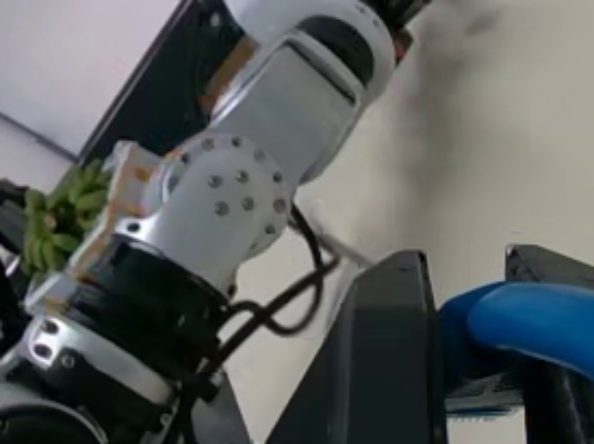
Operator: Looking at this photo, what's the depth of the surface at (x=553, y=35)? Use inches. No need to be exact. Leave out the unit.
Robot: 15
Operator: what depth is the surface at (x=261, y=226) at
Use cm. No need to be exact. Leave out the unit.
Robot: 38
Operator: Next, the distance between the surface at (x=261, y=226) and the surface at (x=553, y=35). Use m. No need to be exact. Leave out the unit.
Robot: 0.16
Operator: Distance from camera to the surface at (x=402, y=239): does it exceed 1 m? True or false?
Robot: False
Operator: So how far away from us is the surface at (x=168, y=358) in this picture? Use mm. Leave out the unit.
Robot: 350
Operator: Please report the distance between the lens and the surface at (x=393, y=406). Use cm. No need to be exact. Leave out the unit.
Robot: 7
